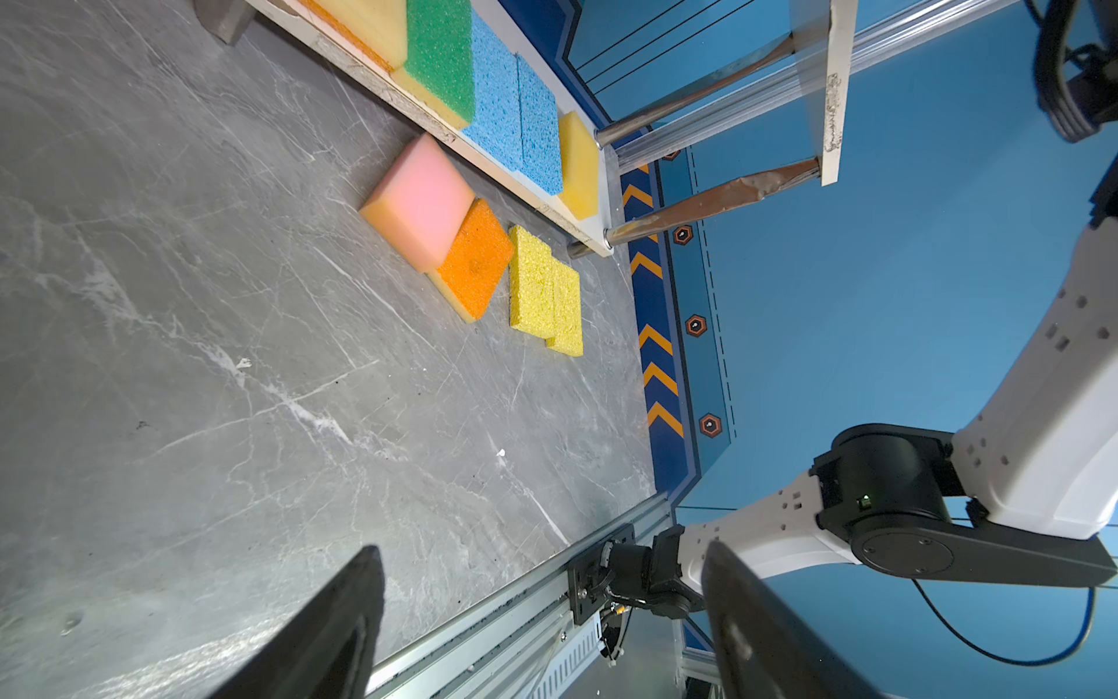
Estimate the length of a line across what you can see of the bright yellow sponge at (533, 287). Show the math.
Physical span ≈ 12.5 cm
Edges: (533, 235), (533, 334)
Span in the image = 334 - 235 = 99 px
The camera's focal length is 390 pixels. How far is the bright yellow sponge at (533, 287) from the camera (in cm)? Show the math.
Depth = focal length · physical span / span in the image = 390 · 12.5 / 99 = 49.2 cm
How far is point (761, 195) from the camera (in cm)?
48.5
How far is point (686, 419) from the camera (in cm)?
82.9
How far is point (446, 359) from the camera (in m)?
0.38
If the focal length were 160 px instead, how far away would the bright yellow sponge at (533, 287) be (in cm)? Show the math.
Depth = focal length · physical span / span in the image = 160 · 12.5 / 99 = 20.2 cm
